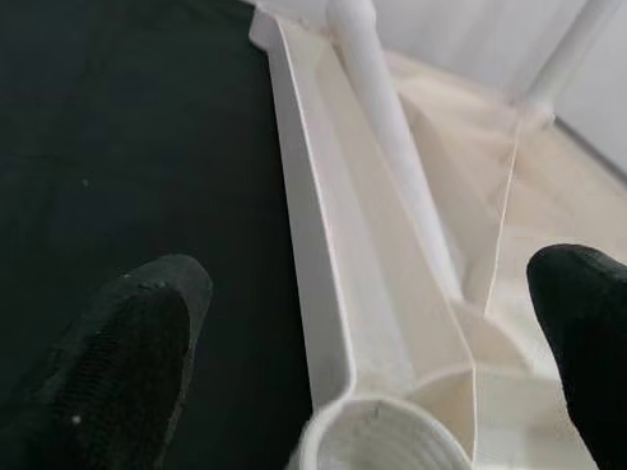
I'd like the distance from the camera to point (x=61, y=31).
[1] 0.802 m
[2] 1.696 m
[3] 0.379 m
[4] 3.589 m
3
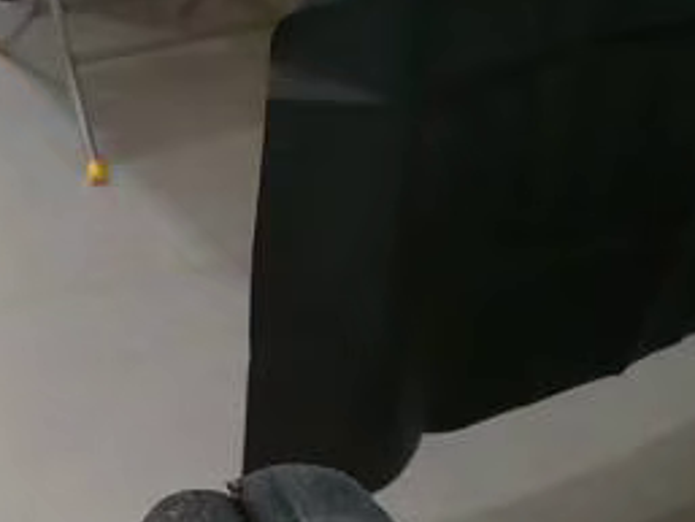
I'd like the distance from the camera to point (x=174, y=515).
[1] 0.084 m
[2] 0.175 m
1
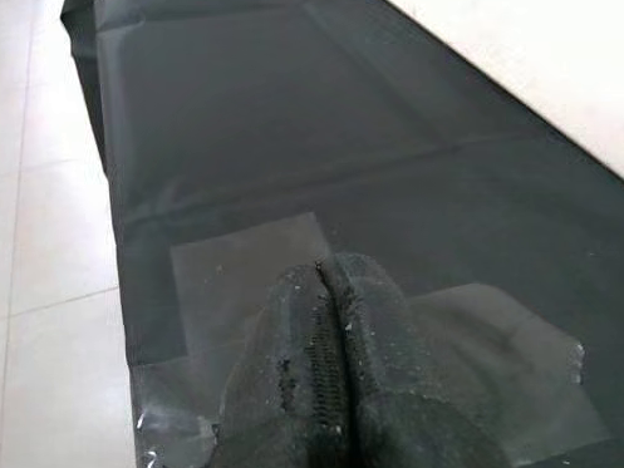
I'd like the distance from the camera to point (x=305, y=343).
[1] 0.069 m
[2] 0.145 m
1
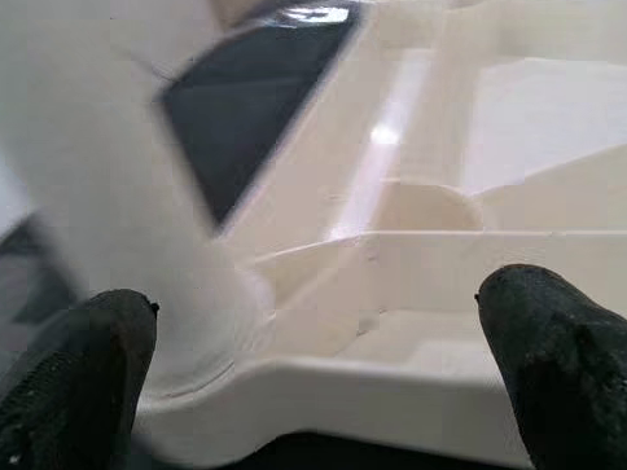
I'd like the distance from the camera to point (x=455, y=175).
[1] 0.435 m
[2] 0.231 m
2
